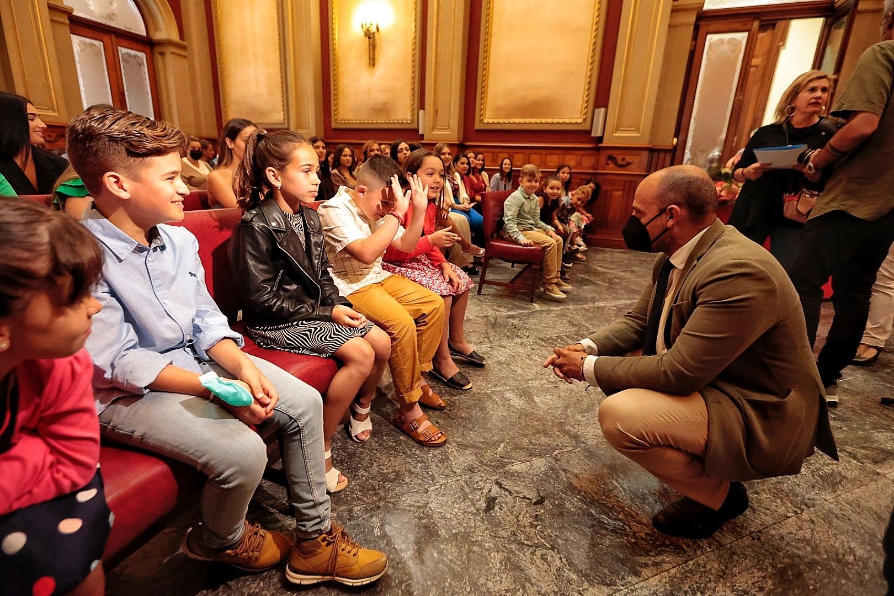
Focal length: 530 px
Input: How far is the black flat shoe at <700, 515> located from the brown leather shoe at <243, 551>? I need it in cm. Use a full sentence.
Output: The segment joining the black flat shoe at <700, 515> and the brown leather shoe at <243, 551> has a length of 120.8 cm.
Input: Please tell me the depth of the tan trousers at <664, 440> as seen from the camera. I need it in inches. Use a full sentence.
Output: Looking through the camera, the tan trousers at <664, 440> is about 53.5 in away.
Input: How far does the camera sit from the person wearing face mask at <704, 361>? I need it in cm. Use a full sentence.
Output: The distance from the camera to the person wearing face mask at <704, 361> is 130.8 cm.
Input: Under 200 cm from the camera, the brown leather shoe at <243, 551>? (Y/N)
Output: Y.
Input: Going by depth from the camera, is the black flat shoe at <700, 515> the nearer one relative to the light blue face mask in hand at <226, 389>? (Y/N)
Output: N.
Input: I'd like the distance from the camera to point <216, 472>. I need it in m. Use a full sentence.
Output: Looking through the camera, point <216, 472> is about 1.100 m away.
